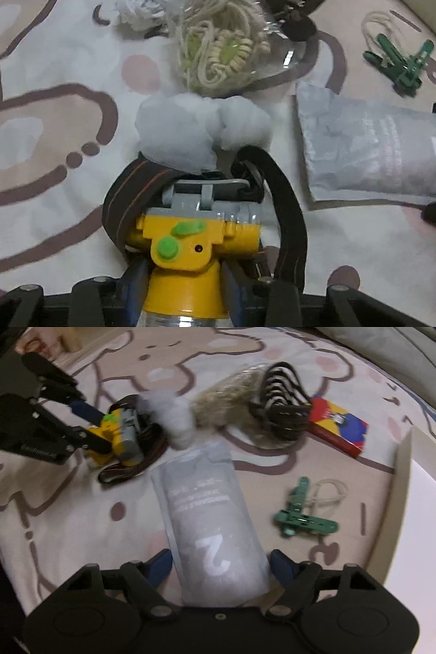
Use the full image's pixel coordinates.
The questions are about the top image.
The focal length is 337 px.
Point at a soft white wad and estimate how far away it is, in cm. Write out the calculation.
Pixel: (200, 129)
Edges: (136, 128), (271, 139)
Size in the image = sqrt((271 - 136)**2 + (139 - 128)**2) = 135 px
Real size ~ 7.8 cm
Depth = focal length * real size / size in the image = 337 * 7.8 / 135 = 19.5 cm
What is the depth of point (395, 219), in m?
0.178
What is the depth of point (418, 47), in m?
0.228
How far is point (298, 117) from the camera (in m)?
0.197
